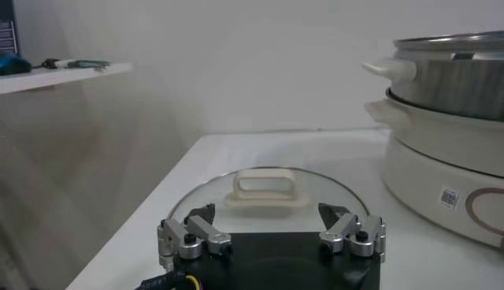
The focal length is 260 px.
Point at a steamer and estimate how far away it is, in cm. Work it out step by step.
Position in the image: (441, 169)
Opposite edges: (433, 37), (433, 222)
Size in the image = 222 - 37 = 185 px
Actual size ~ 21.4 cm
Depth = focal length * actual size / size in the image = 260 * 21.4 / 185 = 30.1 cm
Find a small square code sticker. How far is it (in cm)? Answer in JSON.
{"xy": [449, 197], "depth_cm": 28.9}
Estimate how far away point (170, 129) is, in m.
0.73
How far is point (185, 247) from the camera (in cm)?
15.1
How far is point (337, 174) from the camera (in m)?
0.47
